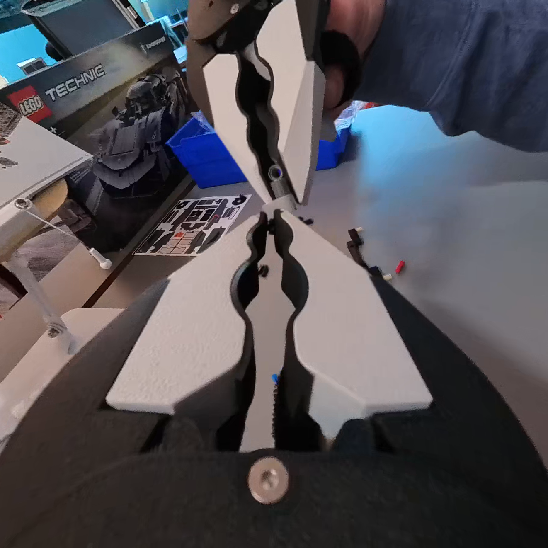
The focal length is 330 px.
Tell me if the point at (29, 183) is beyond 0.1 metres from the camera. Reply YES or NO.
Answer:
YES
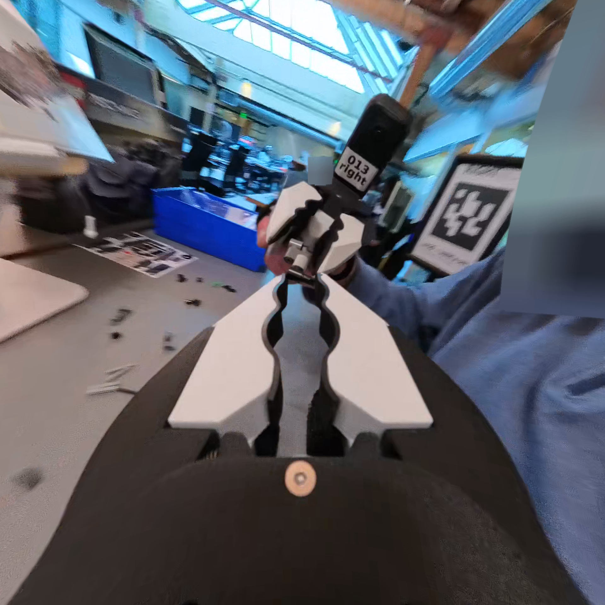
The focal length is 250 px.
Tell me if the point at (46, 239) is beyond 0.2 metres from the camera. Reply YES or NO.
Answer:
YES
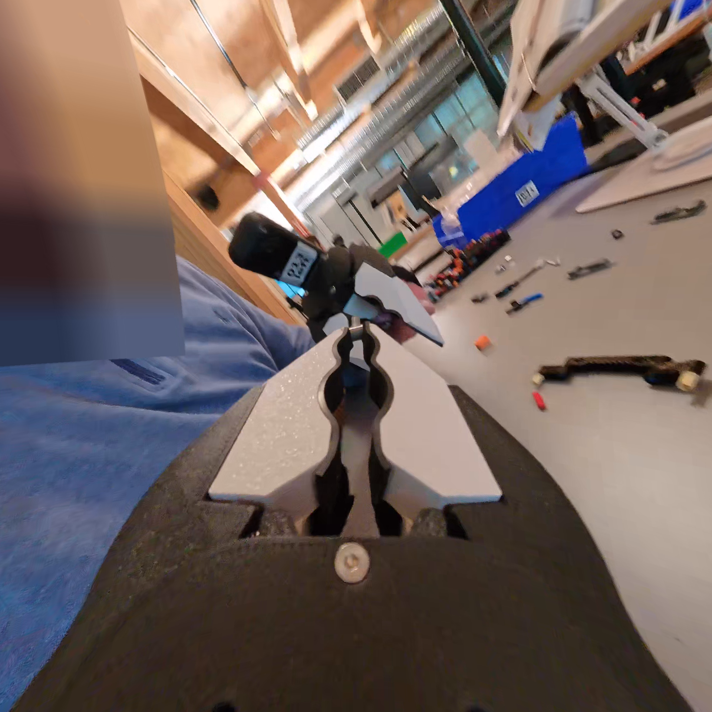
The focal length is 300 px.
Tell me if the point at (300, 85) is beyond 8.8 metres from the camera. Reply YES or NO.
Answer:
NO
